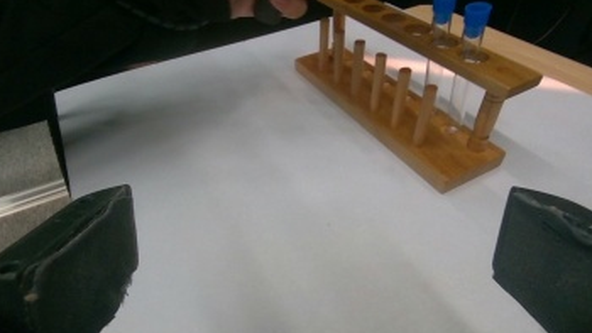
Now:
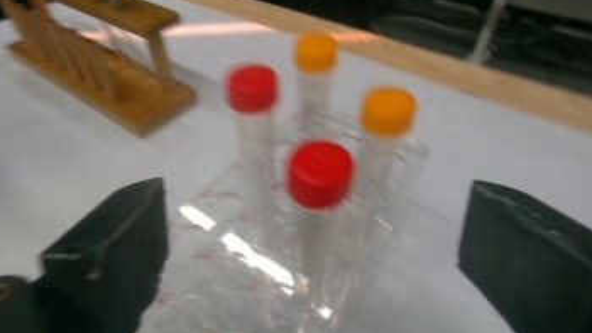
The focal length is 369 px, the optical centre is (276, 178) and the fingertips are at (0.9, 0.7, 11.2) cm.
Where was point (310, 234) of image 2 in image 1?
out of view
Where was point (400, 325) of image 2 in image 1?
out of view
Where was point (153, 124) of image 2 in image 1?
[458, 181]
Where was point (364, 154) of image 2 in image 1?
out of view
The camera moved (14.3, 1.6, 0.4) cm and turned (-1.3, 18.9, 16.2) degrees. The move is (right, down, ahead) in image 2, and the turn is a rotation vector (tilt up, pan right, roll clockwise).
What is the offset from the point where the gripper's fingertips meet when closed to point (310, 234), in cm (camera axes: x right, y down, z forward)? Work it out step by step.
Match in image 1: out of view, so can't triangulate
Depth ≈ 12.5 cm
Right of the camera = (x - centre x) × depth / focal length = (310 - 276) × 12.5 / 369 = 1.2 cm
Down from the camera = (y - centre y) × depth / focal length = (234 - 178) × 12.5 / 369 = 1.9 cm
From the fingertips = (right, down, depth) - fingertips = (1.2, 1.9, 12.5) - (0.9, 0.7, 11.2) = (0.3, 1.2, 1.3) cm
If I closed now, would that point be between the fingertips? maybe
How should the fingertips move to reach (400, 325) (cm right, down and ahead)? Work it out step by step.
Match in image 1: out of view, so can't triangulate
Depth ≈ 20.1 cm
Right of the camera = (x - centre x) × depth / focal length = (400 - 276) × 20.1 / 369 = 6.8 cm
Down from the camera = (y - centre y) × depth / focal length = (325 - 178) × 20.1 / 369 = 8.0 cm
From the fingertips = (right, down, depth) - fingertips = (6.8, 8.0, 20.1) - (0.9, 0.7, 11.2) = (5.9, 7.3, 8.9) cm
If I closed now, would that point be between the fingertips? no
